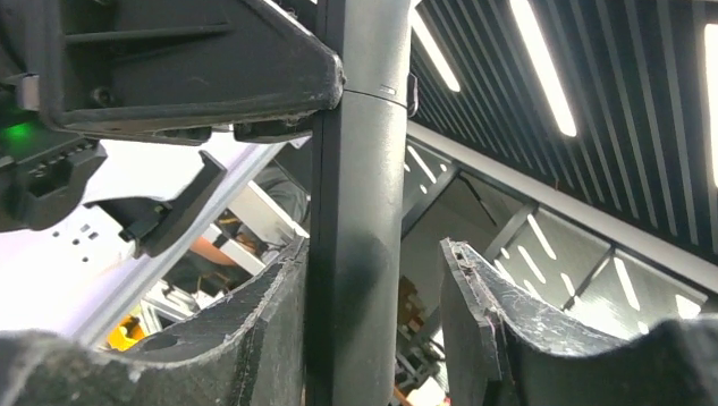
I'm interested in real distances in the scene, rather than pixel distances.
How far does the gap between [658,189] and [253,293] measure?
385.4 cm

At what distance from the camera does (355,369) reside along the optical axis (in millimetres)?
132

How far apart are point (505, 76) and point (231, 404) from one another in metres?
3.758

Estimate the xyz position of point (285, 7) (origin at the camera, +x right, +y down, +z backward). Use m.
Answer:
(-0.027, -0.073, -0.183)

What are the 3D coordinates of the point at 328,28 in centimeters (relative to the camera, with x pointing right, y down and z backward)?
(-0.8, -4.6, -12.8)

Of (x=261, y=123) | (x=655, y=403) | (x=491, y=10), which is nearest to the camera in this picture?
(x=655, y=403)

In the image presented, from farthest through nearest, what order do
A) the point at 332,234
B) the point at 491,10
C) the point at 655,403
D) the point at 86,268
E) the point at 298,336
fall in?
the point at 491,10 → the point at 86,268 → the point at 332,234 → the point at 298,336 → the point at 655,403

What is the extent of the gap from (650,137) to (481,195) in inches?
89.53

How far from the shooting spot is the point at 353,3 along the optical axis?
12.7 centimetres

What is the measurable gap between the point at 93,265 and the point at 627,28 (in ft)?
8.561

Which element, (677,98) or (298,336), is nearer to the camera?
(298,336)

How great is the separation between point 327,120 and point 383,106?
0.018 metres

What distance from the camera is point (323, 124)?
13.0 cm

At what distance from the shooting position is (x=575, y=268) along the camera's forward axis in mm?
4372

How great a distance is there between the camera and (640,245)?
12.644 feet

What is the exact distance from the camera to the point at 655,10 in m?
2.108

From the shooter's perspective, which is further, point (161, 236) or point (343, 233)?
point (161, 236)

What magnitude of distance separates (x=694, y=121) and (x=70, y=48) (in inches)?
121.14

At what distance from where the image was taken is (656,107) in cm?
261.1

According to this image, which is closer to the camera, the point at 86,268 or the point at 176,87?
the point at 176,87

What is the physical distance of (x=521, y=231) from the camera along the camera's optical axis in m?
4.788

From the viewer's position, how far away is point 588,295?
4.332 metres

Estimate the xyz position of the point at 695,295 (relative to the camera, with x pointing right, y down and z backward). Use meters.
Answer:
(2.636, 0.726, -3.647)
